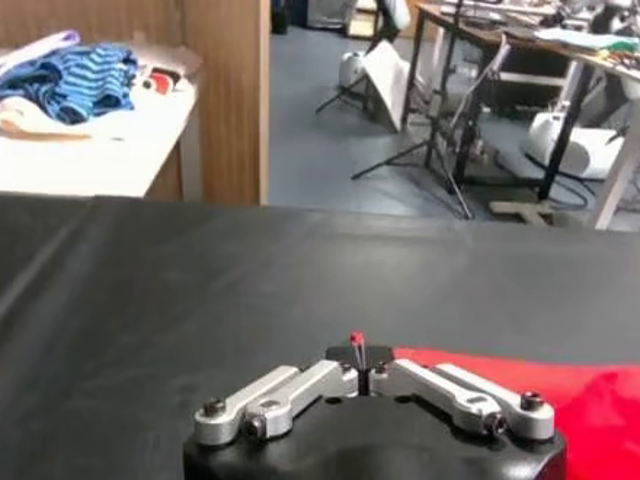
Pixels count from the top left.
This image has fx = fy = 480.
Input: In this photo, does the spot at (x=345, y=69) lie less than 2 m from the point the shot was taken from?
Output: Nope.
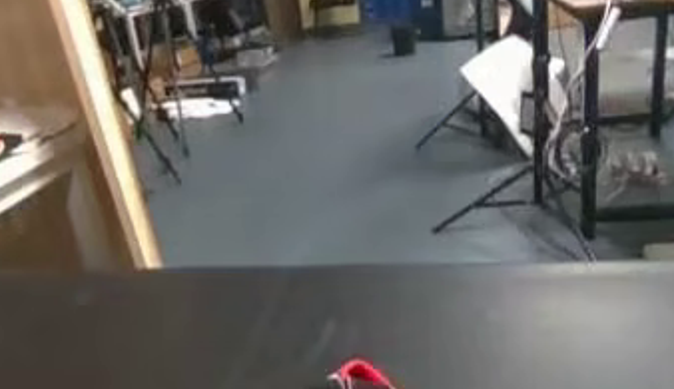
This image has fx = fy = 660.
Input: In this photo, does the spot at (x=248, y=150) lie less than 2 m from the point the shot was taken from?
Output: Nope.
